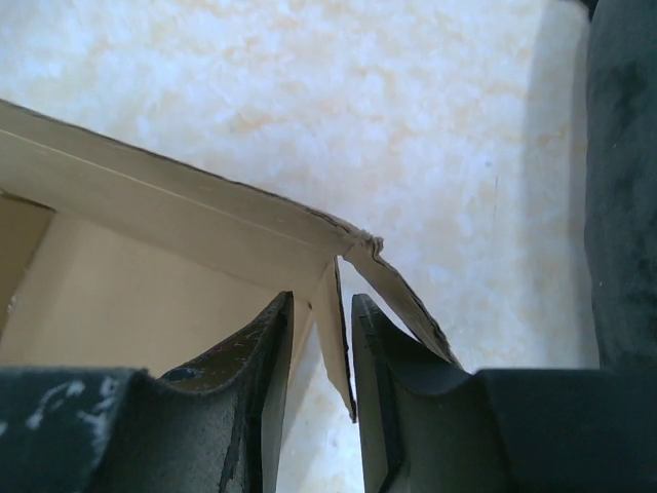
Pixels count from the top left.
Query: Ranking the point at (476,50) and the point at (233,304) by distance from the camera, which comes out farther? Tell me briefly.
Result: the point at (476,50)
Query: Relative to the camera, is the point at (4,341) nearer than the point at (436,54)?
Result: yes
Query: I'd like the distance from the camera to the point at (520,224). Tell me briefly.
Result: Approximately 39.3 centimeters.
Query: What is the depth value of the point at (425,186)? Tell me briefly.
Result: Roughly 40.4 centimeters from the viewpoint.
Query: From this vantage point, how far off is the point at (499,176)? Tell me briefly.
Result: 40.5 centimeters or so.
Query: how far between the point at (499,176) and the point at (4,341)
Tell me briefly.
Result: approx 49.6 centimeters
